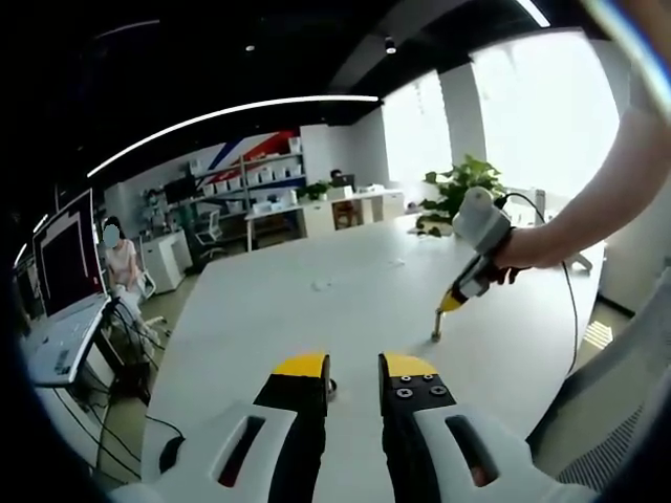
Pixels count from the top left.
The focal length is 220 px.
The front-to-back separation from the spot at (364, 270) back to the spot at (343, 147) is 4.92 m.
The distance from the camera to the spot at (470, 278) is 0.27 m.
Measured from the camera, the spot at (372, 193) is 3.57 m away.
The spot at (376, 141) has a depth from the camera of 4.65 m.
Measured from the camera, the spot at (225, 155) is 4.67 m away.
